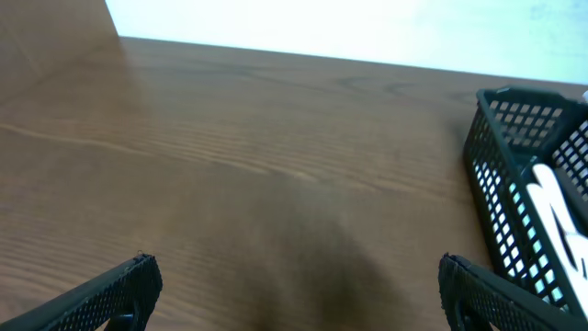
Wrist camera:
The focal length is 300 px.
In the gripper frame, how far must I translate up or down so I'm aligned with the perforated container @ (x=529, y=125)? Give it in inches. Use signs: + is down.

+1.8

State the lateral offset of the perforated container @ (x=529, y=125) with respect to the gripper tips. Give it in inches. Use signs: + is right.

+11.5

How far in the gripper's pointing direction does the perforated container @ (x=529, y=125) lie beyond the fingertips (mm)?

284

